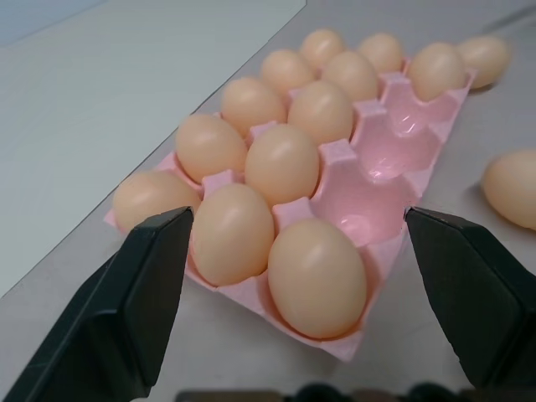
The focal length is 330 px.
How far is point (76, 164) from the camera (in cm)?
25.7
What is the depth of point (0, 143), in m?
0.296
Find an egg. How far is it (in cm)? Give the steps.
Pixel: (316, 276)
Endpoints: (317, 219), (317, 339)
Size in the image = 339 − 219 = 120 px
Real size ≈ 4.6 cm
Depth = focal length × real size / size in the image = 330 × 4.6 / 120 = 12.6 cm
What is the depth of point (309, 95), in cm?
19.1
